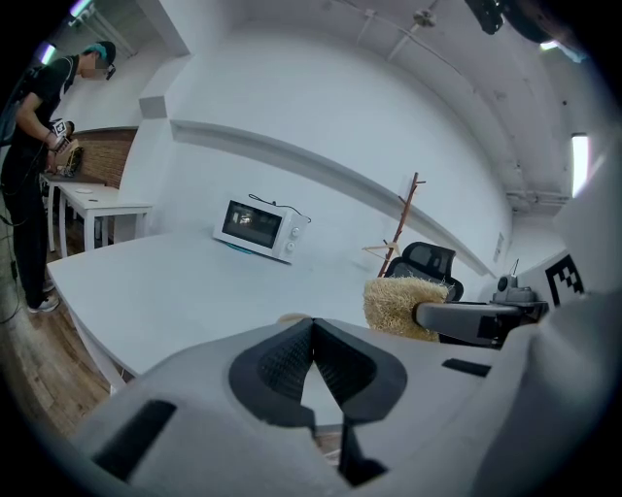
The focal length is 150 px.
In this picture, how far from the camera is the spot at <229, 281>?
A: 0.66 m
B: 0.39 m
B
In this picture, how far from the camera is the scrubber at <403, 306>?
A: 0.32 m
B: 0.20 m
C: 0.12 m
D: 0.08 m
C
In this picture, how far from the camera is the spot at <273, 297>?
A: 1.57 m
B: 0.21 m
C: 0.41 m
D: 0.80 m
C
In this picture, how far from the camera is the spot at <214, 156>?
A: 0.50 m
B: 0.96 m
B
